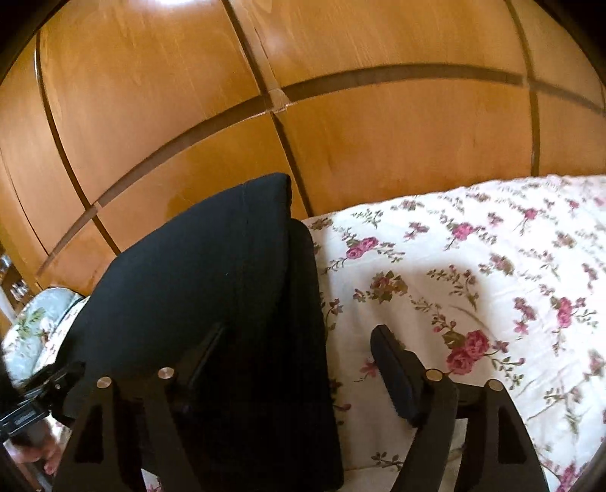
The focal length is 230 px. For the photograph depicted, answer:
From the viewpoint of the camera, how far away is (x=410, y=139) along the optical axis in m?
0.24

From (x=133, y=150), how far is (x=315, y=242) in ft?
1.04

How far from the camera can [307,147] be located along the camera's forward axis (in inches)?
10.52

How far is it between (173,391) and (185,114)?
316 mm

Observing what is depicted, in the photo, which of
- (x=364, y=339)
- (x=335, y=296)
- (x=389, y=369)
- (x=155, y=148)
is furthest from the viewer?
(x=155, y=148)

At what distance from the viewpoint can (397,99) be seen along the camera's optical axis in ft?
0.70

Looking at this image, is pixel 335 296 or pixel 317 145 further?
pixel 317 145

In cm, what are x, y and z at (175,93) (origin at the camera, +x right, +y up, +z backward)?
(-16.8, 22.4, -21.3)

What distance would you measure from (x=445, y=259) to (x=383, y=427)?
0.14 meters

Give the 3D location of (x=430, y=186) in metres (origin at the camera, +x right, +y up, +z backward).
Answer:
(0.183, 0.108, -0.282)

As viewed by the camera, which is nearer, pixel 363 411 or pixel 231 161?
pixel 363 411

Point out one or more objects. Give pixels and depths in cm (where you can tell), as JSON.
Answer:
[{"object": "pale floral pillow", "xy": [34, 326]}, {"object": "sheet", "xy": [474, 273], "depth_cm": 14.4}, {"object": "pants", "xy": [212, 273]}]

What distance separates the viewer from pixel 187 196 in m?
0.32

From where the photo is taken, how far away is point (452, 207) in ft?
0.71

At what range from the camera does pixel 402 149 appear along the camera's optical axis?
0.839 feet

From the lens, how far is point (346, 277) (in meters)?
0.19

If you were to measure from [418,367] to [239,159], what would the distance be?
0.984 ft

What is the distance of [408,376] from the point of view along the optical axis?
75mm
